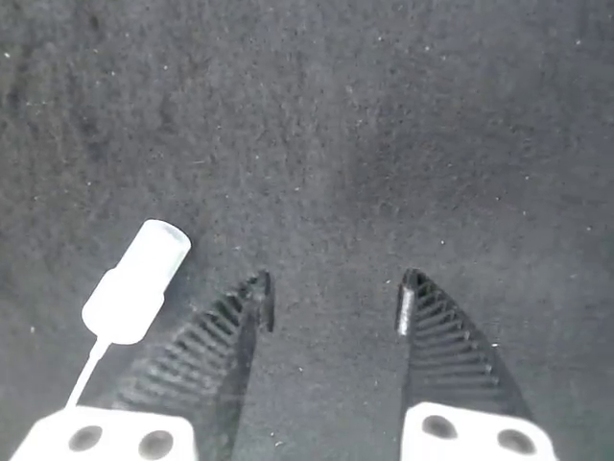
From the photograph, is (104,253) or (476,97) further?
(104,253)

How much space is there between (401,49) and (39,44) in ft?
0.370

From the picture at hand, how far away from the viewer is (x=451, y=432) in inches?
2.94

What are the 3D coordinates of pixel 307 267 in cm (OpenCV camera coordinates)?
(0.2, 1.5, 15.4)

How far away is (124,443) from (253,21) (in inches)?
4.48

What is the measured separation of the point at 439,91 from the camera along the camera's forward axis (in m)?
0.131

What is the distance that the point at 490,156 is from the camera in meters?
0.136

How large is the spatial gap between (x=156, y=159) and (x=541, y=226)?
128 millimetres

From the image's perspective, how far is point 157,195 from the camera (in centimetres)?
15.0

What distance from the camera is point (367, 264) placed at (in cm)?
15.2

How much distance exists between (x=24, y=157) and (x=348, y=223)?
11.4 cm

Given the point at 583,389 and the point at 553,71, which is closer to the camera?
the point at 553,71

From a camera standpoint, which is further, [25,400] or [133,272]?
[25,400]

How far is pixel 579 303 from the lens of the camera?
0.489ft

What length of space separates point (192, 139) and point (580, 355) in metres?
0.156

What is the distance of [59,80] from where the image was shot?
0.141 meters

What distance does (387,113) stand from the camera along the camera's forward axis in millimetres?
135

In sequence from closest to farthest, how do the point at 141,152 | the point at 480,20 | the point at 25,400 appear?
the point at 480,20, the point at 141,152, the point at 25,400

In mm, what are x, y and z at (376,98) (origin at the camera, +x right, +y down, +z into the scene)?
(23, -39, 133)

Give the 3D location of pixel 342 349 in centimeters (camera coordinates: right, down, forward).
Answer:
(1.6, 4.6, 16.3)

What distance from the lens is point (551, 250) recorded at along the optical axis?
0.144 metres

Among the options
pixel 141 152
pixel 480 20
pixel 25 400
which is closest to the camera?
pixel 480 20
